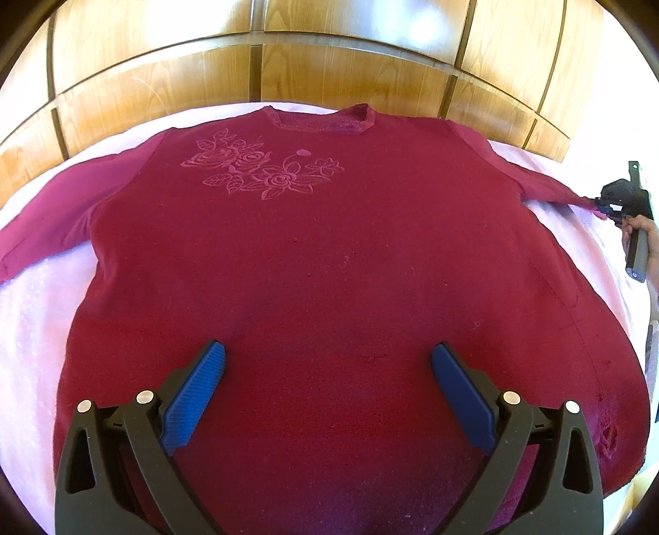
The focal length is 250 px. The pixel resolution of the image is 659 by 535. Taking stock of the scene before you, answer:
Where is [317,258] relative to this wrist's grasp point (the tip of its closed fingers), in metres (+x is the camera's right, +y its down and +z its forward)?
(-0.007, -0.043, 0.012)

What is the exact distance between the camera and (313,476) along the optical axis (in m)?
0.077

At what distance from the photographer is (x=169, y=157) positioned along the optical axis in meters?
0.194

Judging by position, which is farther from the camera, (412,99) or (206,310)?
(412,99)

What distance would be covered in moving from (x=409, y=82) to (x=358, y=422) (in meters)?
0.555

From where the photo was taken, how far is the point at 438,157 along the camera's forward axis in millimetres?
219

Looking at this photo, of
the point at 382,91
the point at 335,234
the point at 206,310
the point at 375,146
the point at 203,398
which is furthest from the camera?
the point at 382,91

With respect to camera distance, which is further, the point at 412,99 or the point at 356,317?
the point at 412,99

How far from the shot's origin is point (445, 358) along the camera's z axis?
0.330 feet

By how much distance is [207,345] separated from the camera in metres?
0.097

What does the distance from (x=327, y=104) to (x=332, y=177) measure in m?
0.317

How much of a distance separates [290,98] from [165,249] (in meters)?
0.378

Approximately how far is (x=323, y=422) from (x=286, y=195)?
14.5 cm

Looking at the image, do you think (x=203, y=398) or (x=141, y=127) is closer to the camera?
(x=203, y=398)

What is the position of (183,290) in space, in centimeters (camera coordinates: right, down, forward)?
(-8.1, 1.0, 12.2)

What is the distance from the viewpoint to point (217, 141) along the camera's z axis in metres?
0.212

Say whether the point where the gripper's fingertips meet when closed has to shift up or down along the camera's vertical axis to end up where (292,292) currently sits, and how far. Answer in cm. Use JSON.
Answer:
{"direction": "up", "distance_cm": 2.5}

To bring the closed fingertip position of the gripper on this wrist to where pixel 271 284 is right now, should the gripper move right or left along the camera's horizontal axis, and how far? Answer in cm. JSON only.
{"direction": "left", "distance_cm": 3.1}

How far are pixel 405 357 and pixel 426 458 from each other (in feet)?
0.170

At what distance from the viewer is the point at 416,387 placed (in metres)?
0.105

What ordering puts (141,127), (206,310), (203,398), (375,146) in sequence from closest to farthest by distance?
(203,398) → (206,310) → (375,146) → (141,127)

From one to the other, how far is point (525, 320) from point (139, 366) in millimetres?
230

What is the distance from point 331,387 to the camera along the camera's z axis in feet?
0.340

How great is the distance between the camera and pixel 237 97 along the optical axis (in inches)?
13.24

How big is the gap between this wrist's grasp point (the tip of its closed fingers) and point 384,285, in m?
0.041

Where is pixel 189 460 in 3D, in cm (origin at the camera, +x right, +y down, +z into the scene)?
(-6.0, 8.0, 7.3)

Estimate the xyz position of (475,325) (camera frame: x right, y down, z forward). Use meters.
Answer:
(0.083, 0.030, 0.126)
